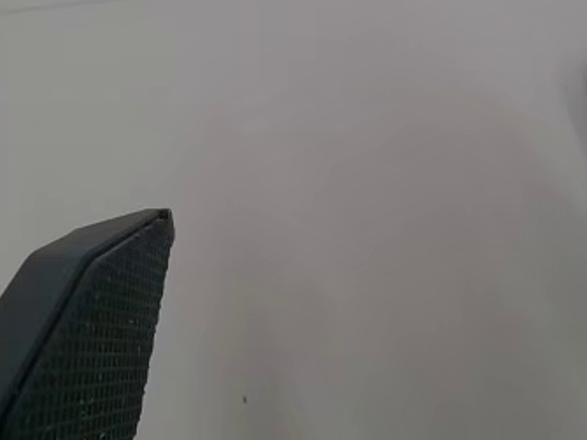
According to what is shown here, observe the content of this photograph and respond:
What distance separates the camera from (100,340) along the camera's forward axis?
77 millimetres

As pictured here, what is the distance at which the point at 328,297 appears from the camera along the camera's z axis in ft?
0.577

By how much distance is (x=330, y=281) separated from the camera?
179mm

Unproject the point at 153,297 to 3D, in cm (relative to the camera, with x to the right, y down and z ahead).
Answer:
(-1.9, 1.0, 9.7)

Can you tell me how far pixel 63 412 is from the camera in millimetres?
68

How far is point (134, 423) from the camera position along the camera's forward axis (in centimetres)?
8.9

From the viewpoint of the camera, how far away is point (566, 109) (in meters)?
0.217

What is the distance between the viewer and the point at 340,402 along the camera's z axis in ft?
0.525

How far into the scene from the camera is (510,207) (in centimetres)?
19.6

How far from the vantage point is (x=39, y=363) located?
6.4cm
